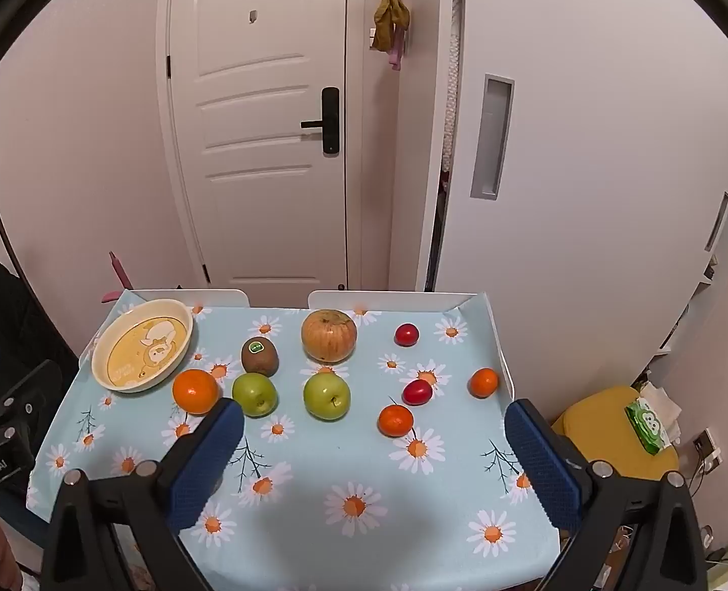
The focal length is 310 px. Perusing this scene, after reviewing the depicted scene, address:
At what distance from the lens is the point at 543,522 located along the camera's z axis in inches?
8.47

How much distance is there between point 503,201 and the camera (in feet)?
1.471

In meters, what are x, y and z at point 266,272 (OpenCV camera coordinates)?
(-0.487, -0.117, 1.501)

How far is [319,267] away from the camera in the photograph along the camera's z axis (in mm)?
1478

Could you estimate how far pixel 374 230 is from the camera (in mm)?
1350

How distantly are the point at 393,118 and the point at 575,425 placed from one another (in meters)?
1.190

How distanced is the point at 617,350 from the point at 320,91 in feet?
4.439

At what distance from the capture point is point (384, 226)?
1.338m

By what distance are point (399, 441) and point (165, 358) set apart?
1.184ft

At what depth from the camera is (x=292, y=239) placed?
1.382 meters

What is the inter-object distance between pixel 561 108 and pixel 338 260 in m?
1.197

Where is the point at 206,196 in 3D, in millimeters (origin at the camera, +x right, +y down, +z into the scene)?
(-719, -463, 1240)

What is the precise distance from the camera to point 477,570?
188 millimetres

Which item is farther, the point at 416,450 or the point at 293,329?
the point at 293,329

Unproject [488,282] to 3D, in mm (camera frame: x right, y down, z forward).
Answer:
(232, -26, 548)

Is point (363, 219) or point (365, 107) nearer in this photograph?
point (365, 107)

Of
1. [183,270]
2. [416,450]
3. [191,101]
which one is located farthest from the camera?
[183,270]

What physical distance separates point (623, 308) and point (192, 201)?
5.505ft

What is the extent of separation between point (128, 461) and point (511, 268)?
2.232 feet

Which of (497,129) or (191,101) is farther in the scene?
(191,101)

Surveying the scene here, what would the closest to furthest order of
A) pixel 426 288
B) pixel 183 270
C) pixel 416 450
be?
pixel 416 450, pixel 426 288, pixel 183 270

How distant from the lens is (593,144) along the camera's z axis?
368 mm

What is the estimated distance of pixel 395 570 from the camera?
0.198 meters
